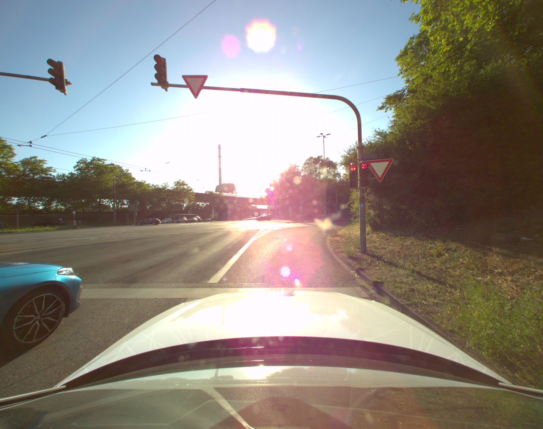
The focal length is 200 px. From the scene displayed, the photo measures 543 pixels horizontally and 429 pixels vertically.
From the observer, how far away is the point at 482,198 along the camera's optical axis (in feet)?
20.1

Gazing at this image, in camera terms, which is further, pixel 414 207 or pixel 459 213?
pixel 414 207

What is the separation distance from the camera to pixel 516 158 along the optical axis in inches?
249

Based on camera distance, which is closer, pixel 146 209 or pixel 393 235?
pixel 393 235

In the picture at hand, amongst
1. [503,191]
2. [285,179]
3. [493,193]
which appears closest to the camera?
[503,191]

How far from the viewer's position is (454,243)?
5.61 m

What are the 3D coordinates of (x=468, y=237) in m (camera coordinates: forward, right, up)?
(5.58, 5.29, -0.66)

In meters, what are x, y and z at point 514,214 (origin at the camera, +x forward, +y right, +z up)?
(5.66, 6.67, -0.03)

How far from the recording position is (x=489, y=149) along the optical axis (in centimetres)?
637

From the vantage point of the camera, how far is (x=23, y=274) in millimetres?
2374

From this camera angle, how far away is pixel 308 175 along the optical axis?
72546 mm

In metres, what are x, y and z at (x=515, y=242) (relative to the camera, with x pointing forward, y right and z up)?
(4.49, 5.31, -0.63)

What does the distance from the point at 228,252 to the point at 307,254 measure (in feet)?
10.4

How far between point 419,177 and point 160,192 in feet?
265

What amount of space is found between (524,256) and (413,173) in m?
4.38

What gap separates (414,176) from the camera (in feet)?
24.7

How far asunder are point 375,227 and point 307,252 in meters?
5.18

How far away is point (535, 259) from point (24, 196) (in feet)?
257

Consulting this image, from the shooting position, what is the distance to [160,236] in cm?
1587

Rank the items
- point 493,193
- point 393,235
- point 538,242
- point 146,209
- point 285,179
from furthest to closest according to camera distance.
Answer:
point 285,179 > point 146,209 > point 393,235 > point 493,193 > point 538,242

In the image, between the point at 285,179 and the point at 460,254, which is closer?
the point at 460,254

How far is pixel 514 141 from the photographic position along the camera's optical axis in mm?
6188

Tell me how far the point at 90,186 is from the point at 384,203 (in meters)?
69.2
